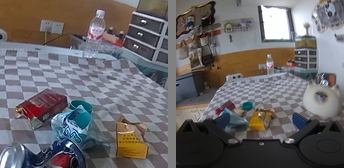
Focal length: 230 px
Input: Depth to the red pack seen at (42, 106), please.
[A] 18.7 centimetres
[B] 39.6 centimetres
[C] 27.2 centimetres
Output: [B] 39.6 centimetres
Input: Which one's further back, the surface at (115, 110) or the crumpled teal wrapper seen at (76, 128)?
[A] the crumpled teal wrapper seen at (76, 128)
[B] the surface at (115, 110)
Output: [B] the surface at (115, 110)
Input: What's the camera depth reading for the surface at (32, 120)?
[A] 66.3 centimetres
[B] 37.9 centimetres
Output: [B] 37.9 centimetres
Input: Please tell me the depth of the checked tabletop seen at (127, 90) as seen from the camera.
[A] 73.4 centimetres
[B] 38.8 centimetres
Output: [A] 73.4 centimetres
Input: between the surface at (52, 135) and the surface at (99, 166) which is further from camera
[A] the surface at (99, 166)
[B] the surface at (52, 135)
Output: [B] the surface at (52, 135)
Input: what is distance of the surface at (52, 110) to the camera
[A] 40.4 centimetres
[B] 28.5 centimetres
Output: [A] 40.4 centimetres
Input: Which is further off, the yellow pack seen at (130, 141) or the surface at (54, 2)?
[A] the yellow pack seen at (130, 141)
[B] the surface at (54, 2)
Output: [B] the surface at (54, 2)
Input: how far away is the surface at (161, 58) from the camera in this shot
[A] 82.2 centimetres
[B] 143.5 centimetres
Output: [B] 143.5 centimetres
